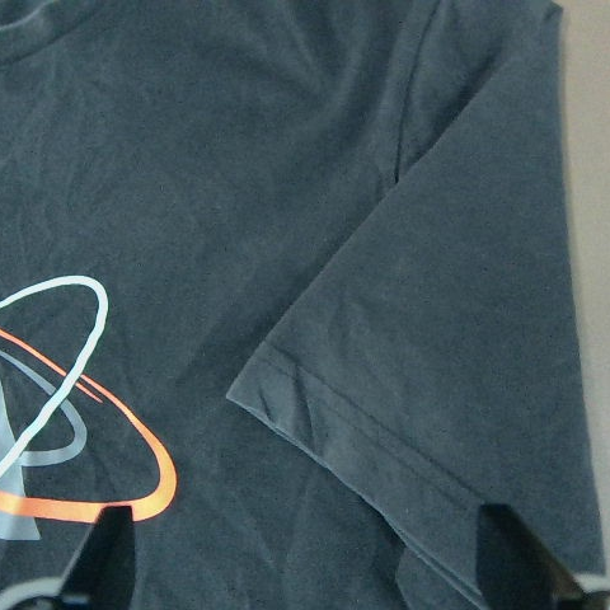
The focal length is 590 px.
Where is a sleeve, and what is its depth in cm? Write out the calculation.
Pixel: (418, 369)
Opposite edges: (283, 317), (570, 295)
Size in pixels = √((570 - 283)² + (317 - 295)²) = 288 px
Actual size ≈ 10.1 cm
Distance from the camera = focal length × actual size / size in pixels = 590 × 10.1 / 288 = 20.7 cm
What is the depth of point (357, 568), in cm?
21.0
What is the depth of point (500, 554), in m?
0.12
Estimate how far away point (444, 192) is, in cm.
21.4
